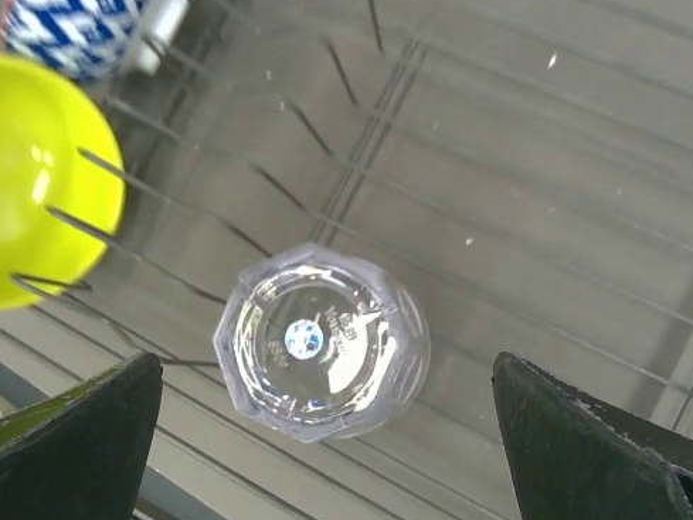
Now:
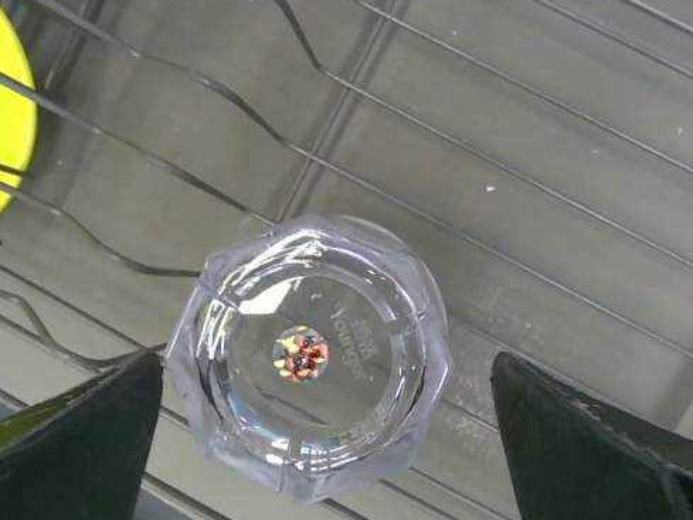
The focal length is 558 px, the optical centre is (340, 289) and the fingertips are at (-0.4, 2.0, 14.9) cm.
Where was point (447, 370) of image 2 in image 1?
[407, 348]
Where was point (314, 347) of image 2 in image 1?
[313, 334]
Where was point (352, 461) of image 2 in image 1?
[338, 416]
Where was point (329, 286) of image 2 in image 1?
[323, 292]
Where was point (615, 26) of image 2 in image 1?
[559, 117]
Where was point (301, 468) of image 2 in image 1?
[301, 420]
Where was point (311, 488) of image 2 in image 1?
[307, 432]
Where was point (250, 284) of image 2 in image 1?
[270, 291]
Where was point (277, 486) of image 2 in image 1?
[284, 432]
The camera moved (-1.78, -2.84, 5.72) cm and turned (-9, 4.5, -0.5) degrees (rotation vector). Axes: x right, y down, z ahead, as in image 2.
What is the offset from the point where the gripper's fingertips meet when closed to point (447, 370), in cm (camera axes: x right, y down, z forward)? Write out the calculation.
Match in image 1: (407, 348)
Lens distortion: small
Without the rotation = (407, 348) rotated by (9, -4.5, 0.5) degrees = (362, 260)
Parallax in y = 260 - 370 = -110 px
Pixels from centre = 260 - 289 = -29 px
Depth = (focal length * move down - pixels from centre * move ahead) / parallax = (558 * (-2.84) - (-29) * 5.72) / (-110) = (-1584.72 - (-165.88)) / (-110) = -1418.84 / (-110) = 12.9 cm
Right of the camera = (x - centre x) * depth / focal length = (447 - 340) * 12.9 / 558 = 2.5 cm
Down from the camera = (y - centre y) * depth / focal length = (370 - 289) * 12.9 / 558 = 1.9 cm
From the fingertips = (right, down, depth) - fingertips = (2.5, 1.9, 12.9) - (-0.4, 2.0, 14.9) = (2.9, -0.1, -2.0) cm
Would the fingertips close on that exact spot? maybe
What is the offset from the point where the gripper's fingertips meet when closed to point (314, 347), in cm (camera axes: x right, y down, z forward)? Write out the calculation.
Match in image 1: (313, 334)
Lens distortion: small
Without the rotation = (313, 334) rotated by (9, -4.5, 0.5) degrees = (269, 246)
Parallax in y = 246 - 347 = -101 px
Pixels from centre = 246 - 289 = -43 px
Depth = (focal length * move down - pixels from centre * move ahead) / parallax = (558 * (-2.84) - (-43) * 5.72) / (-101) = (-1584.72 - (-245.96)) / (-101) = -1338.76 / (-101) = 13.3 cm
Right of the camera = (x - centre x) * depth / focal length = (314 - 340) * 13.3 / 558 = -0.6 cm
Down from the camera = (y - centre y) * depth / focal length = (347 - 289) * 13.3 / 558 = 1.4 cm
From the fingertips = (right, down, depth) - fingertips = (-0.6, 1.4, 13.3) - (-0.4, 2.0, 14.9) = (-0.2, -0.6, -1.6) cm
Would the fingertips close on that exact spot? maybe
